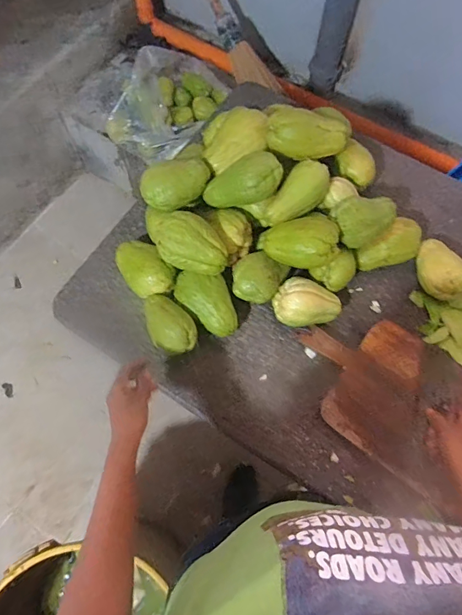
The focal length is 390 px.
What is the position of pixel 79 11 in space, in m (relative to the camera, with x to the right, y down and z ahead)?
(-0.525, -1.026, 1.367)

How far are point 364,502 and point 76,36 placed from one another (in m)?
1.661

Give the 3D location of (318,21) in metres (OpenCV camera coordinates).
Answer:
(0.270, -0.882, 1.214)

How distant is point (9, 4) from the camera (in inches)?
56.55

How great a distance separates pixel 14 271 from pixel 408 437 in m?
1.483

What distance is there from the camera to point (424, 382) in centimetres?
69.3

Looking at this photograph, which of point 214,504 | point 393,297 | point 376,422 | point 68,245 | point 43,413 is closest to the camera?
point 376,422

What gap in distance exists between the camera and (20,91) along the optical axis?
4.356 ft

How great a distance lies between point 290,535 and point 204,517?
1.053 meters

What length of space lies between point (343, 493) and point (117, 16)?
5.515 ft

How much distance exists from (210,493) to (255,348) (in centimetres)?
71.7

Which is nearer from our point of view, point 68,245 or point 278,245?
point 278,245

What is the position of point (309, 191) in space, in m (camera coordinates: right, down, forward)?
(0.146, -0.214, 0.728)

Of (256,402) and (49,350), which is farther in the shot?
(49,350)

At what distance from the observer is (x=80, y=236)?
1.749m

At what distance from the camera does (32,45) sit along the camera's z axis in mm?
1372

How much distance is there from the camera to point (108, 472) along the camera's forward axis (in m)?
0.474

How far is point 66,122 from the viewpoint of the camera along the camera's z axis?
150.7 centimetres

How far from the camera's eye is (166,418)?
127.1 cm

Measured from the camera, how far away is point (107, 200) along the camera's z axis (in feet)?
5.821

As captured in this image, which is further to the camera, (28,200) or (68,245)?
(68,245)

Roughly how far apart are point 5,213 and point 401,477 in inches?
61.03

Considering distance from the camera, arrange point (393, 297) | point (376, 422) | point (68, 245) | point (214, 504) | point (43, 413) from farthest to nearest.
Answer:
point (68, 245)
point (43, 413)
point (214, 504)
point (393, 297)
point (376, 422)
